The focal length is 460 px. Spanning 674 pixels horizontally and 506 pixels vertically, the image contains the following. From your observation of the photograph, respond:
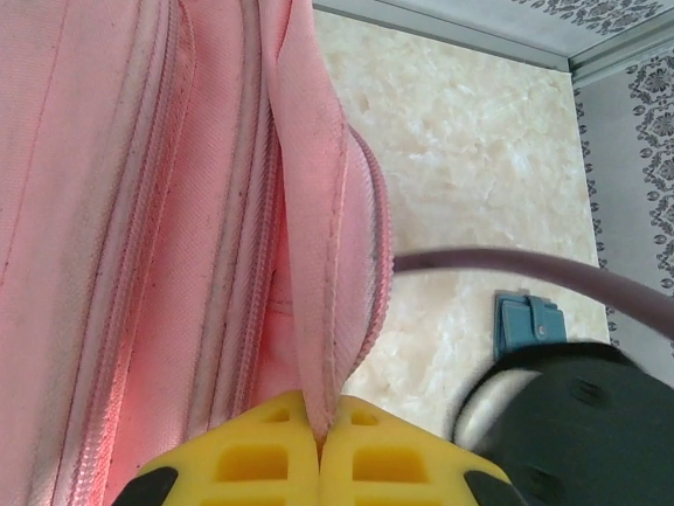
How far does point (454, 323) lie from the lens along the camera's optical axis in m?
0.462

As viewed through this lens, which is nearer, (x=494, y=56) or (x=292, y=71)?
(x=292, y=71)

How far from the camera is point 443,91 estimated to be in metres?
0.491

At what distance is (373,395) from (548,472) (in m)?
0.305

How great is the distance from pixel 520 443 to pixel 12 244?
12.8 centimetres

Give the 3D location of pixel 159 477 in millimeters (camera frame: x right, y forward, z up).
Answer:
(-24, 61, -30)

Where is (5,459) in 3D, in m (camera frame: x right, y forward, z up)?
(-0.072, 0.096, -0.045)

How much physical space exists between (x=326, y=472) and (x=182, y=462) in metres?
0.021

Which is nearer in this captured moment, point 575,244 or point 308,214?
point 308,214

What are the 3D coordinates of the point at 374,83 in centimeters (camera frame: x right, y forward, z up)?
(3.5, 43.8, 16.1)

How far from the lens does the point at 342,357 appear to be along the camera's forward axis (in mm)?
82

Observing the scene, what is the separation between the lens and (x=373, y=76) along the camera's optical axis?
43.8 centimetres

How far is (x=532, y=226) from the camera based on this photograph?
55.1 cm

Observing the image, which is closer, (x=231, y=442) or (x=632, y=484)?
(x=231, y=442)

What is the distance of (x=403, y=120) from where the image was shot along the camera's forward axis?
17.87 inches

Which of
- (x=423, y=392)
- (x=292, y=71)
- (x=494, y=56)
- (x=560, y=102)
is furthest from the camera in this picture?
(x=560, y=102)

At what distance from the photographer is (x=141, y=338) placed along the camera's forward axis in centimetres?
11.4

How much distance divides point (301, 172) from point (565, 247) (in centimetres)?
58.0

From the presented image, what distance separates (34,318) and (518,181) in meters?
0.535

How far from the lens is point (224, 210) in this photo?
0.112 m

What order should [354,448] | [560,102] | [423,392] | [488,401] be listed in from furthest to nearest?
1. [560,102]
2. [423,392]
3. [488,401]
4. [354,448]

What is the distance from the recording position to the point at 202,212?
113 mm

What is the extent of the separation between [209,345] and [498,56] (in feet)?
1.839
